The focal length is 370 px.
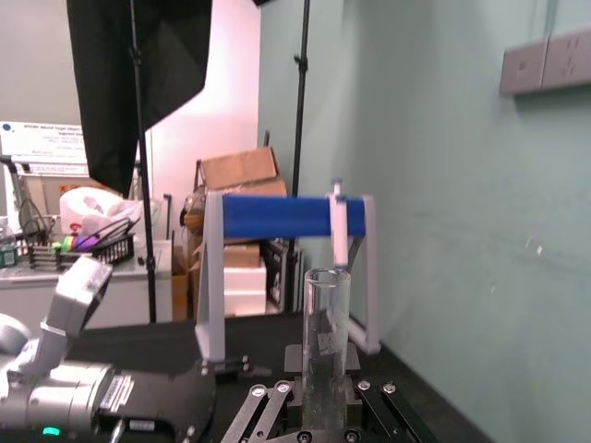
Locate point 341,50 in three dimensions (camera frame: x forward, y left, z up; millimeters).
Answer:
(1420, -165, 695)

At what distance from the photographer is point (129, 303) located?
1.16 meters

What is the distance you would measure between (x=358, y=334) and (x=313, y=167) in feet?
3.63

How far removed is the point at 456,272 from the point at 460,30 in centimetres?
58.0

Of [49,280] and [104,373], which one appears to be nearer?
[104,373]

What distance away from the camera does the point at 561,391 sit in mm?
654

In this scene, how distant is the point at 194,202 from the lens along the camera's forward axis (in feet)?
6.66

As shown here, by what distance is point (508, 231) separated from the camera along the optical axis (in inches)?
29.52

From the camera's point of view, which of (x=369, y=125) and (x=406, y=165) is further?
(x=369, y=125)

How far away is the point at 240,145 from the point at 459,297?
2112mm

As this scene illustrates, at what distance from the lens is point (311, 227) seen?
620 mm

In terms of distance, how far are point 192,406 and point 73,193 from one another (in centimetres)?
124.3

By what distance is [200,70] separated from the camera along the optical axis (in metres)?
1.16

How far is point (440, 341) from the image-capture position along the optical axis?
945mm

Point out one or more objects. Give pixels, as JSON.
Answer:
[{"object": "tube", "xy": [325, 333]}]

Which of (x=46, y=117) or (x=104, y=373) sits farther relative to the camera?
(x=46, y=117)

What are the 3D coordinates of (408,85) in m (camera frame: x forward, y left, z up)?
(1.040, -0.315, 0.409)

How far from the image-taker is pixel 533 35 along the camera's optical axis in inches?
27.17
